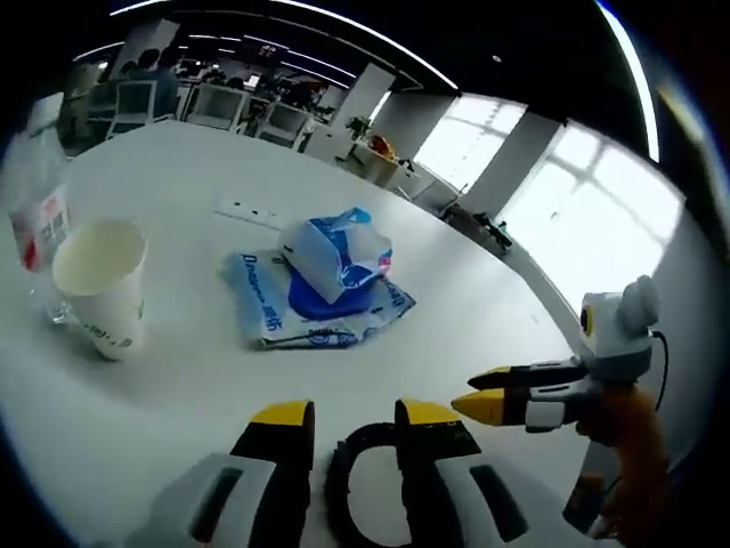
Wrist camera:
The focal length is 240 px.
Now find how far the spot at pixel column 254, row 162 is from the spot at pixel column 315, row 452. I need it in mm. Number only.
602

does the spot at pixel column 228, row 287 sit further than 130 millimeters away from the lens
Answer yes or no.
yes

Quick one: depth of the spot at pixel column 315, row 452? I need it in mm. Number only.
127

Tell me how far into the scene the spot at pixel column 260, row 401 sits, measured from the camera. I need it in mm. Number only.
137

